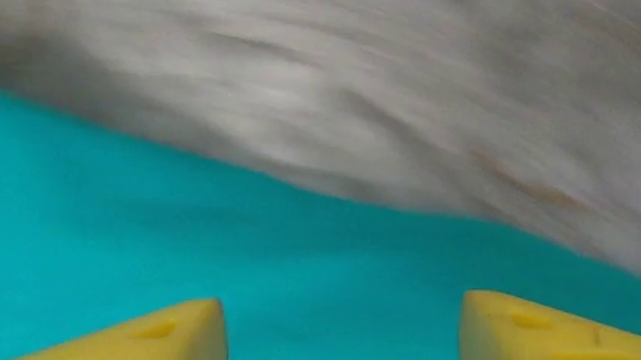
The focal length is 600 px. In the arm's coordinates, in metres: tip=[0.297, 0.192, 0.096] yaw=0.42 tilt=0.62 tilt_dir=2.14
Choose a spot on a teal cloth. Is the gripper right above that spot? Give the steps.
Teal cloth: at (13, 229)
Going straight down, the gripper lands at: (372, 270)
Error right in the image: about -0.104 m
Error up in the image: about 0.014 m
Image right, in the arm's axes = (cos(yaw), sin(yaw)) = (cos(0.42), sin(0.42)) = (0.913, 0.408)
Image up, in the arm's axes = (-sin(yaw), cos(yaw)) = (-0.408, 0.913)
Move = error right * image right + error up * image up = -0.104 * (0.913, 0.408) + 0.014 * (-0.408, 0.913) = (-0.101, -0.030) m
Target = tip + move = (0.297, 0.192) + (-0.101, -0.030) = (0.196, 0.162) m
Distance to move = sqrt((-0.101)^2 + (-0.030)^2) = 0.105 m
Lined up (within 0.02 m)? 0.105 >= 0.02, so no
